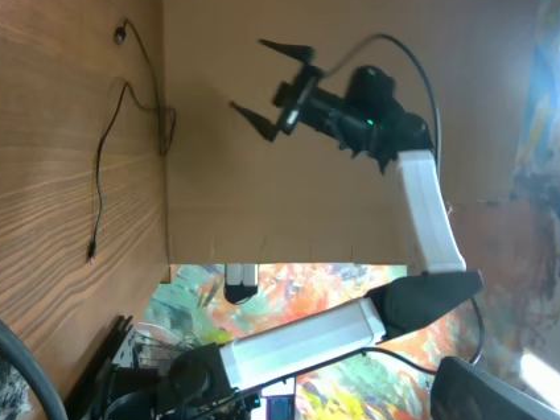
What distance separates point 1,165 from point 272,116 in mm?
680

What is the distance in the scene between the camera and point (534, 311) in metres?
2.586

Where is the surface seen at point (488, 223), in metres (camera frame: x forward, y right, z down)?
(2.489, 1.140, 0.078)

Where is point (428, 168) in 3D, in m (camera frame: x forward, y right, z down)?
(0.606, 0.199, -0.056)

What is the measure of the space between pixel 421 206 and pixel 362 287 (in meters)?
2.039

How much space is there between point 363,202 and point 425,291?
1.571ft

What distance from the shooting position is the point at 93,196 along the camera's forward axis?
49.7 centimetres

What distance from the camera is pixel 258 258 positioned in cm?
100.3

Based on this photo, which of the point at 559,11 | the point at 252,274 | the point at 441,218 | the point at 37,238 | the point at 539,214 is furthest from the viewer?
the point at 539,214

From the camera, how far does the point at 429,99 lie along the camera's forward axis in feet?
3.127

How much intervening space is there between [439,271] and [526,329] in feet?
8.118

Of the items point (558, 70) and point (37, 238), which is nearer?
point (37, 238)

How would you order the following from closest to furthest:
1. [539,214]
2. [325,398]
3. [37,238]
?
[37,238] → [539,214] → [325,398]

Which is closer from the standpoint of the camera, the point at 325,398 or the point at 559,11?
the point at 559,11

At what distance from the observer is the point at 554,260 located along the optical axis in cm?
252.9

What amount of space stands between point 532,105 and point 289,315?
172.4cm

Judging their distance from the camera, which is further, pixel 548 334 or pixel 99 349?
pixel 548 334

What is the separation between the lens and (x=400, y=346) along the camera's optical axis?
8.587 ft

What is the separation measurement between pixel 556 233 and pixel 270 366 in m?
2.522

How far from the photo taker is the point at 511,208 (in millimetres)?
2476

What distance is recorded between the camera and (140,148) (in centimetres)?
71.6

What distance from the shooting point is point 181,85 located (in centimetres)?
90.9

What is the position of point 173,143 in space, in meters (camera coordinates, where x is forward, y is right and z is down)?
(0.931, -0.236, -0.147)
